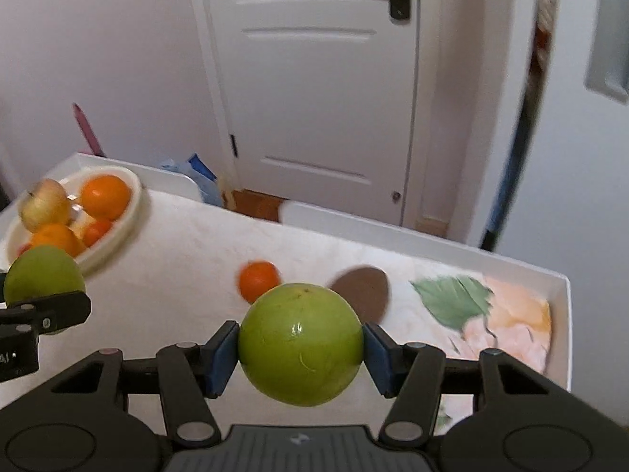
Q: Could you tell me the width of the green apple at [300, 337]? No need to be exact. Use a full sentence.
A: To grasp the green apple at [300, 337], the gripper must open about 0.04 metres.
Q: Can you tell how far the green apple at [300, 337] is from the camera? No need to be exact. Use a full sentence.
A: The depth of the green apple at [300, 337] is 0.11 metres.
